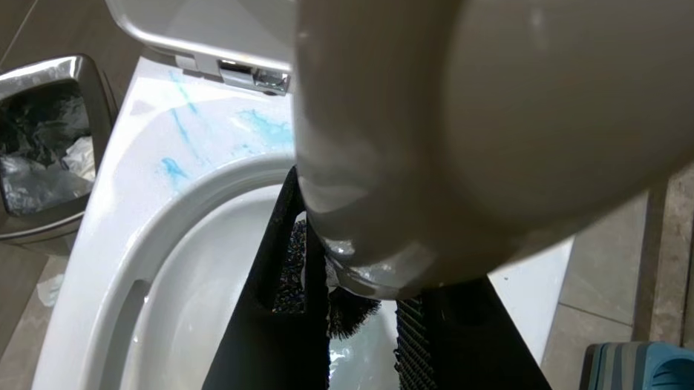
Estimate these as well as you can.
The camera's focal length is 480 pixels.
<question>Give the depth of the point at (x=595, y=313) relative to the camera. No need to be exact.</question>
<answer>0.76 metres</answer>
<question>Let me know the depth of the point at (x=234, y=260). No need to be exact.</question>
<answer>0.50 metres</answer>
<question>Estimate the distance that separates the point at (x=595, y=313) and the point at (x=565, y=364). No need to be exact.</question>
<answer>0.09 metres</answer>
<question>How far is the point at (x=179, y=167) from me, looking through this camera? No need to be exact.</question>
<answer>0.40 metres</answer>
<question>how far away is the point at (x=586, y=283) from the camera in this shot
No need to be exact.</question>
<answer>0.78 metres</answer>
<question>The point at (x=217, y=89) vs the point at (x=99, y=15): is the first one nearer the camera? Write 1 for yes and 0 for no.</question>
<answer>1</answer>
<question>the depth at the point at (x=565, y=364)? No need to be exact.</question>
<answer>0.74 metres</answer>
